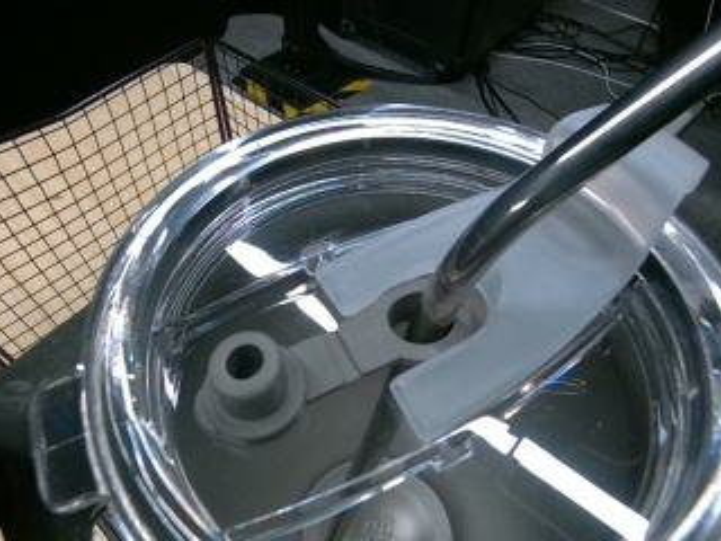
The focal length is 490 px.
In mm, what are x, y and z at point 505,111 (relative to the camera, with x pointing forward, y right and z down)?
(1569, 463, -507)

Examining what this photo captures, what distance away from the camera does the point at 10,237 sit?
37.6cm

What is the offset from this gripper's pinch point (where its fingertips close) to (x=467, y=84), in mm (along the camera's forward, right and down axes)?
(1537, 353, -633)

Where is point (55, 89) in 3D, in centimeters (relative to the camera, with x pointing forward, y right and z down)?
(110.9, -70.7, -42.0)

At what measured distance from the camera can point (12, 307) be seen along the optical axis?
356 mm

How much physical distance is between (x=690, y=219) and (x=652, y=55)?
793 millimetres

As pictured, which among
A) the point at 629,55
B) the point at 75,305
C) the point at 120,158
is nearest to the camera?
the point at 75,305

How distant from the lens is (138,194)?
0.436 meters

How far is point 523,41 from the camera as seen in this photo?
6.016 feet

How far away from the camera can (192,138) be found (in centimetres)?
48.2

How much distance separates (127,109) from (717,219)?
1.472m

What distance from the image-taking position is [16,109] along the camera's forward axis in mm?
1057

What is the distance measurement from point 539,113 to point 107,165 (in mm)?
1444

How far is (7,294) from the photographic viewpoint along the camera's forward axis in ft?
1.199

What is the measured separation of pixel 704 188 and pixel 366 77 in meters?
1.060

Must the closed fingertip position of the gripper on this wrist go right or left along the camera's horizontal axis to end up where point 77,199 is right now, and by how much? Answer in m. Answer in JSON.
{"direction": "left", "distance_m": 0.255}

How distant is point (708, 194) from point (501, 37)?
32.93 inches

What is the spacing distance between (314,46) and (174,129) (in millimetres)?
1208

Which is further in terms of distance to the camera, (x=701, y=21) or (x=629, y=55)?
(x=629, y=55)

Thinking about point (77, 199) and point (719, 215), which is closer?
point (77, 199)

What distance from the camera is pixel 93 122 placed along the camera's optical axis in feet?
1.622

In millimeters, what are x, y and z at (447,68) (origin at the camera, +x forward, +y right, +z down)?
(1619, 286, -666)

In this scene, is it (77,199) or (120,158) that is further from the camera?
(120,158)

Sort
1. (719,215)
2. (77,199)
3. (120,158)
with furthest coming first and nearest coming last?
(719,215) → (120,158) → (77,199)

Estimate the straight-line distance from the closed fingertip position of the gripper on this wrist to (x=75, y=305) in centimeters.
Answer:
33.5

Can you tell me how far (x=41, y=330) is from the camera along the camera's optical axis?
350mm
